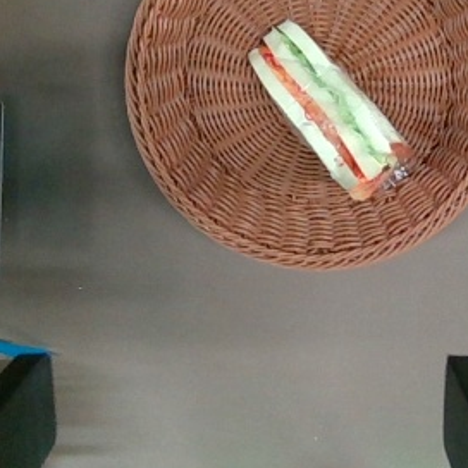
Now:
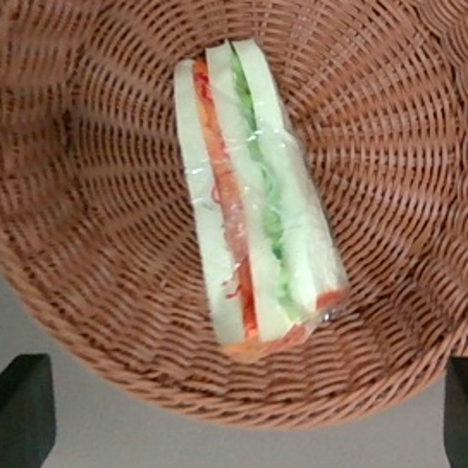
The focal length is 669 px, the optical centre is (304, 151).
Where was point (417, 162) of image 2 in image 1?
[419, 51]
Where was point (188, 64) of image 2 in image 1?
[255, 51]
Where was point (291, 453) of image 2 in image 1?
[421, 277]
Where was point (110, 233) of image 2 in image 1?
[248, 179]
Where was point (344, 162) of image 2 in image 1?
[374, 70]
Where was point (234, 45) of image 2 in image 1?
[279, 28]
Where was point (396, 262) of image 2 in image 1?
[434, 120]
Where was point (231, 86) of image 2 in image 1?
[288, 52]
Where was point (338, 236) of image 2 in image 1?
[390, 117]
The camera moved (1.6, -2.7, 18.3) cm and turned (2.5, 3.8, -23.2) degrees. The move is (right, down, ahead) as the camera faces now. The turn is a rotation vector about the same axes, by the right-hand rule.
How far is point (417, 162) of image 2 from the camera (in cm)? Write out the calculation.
In image 1: (419, 51)
Lens distortion: small
Without the rotation = (419, 51) rotated by (-2.5, -3.8, 23.2) degrees = (398, 125)
Shift in y = 125 - 162 = -37 px
Pixels from centre = 125 - 151 = -26 px
Depth = (focal length · move down - pixels from centre · move ahead) / shift = (669 · (-2.7) - (-26) · 18.3) / (-37) = (-1806.3 - (-475.8)) / (-37) = -1330.5 / (-37) = 36.0 cm
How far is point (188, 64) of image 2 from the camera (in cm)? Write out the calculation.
In image 1: (255, 51)
Lens distortion: small
Without the rotation = (255, 51) rotated by (-2.5, -3.8, 23.2) degrees = (249, 59)
Shift in x = 249 - 188 = 61 px
Pixels from centre = 249 - 304 = -55 px
Depth = (focal length · move right - pixels from centre · move ahead) / shift = (669 · 1.6 - (-55) · 18.3) / 61 = (1070.4 - (-1006.5)) / 61 = 2076.9 / 61 = 34.0 cm
